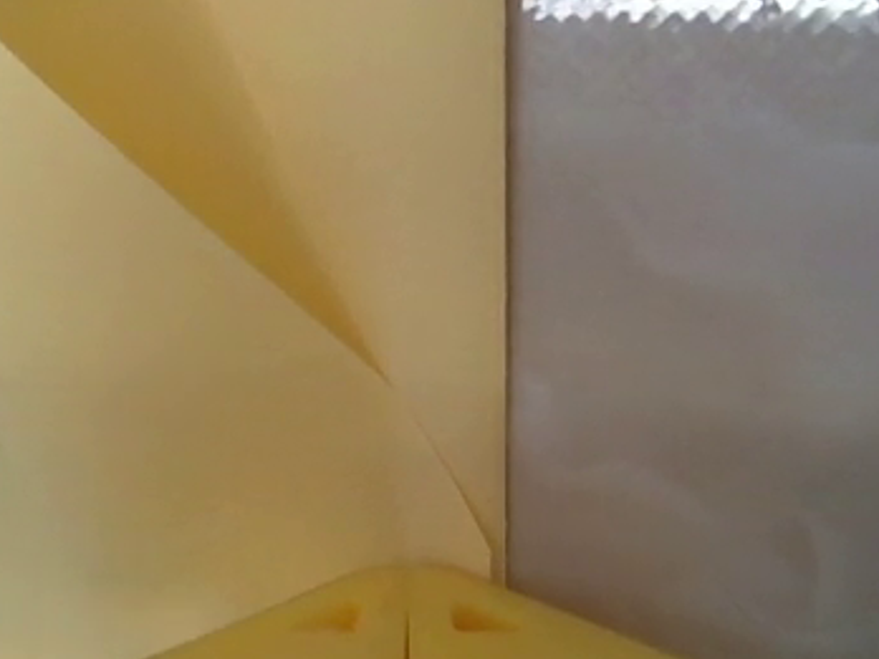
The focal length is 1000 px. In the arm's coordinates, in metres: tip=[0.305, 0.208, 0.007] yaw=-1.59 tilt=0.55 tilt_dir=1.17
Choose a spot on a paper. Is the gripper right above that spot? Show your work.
Paper: at (155, 256)
Spot straight below the gripper: (419, 610)
Offset right in the picture: about -0.022 m
Offset up in the picture: about 0.034 m
Picture right, in the arm's axes = (cos(yaw), sin(yaw)) = (cos(-1.59), sin(-1.59)) = (-0.019, -1.000)
Picture up, in the arm's axes = (-sin(yaw), cos(yaw)) = (1.000, -0.019)
Move = offset right * picture right + offset up * picture up = -0.022 * (-0.019, -1.000) + 0.034 * (1.000, -0.019) = (0.034, 0.021) m
Target = tip + move = (0.305, 0.208) + (0.034, 0.021) = (0.339, 0.229) m
Distance to move = sqrt(0.034^2 + 0.021^2) = 0.040 m
Lined up (within 0.02 m)? 0.040 >= 0.02, so no
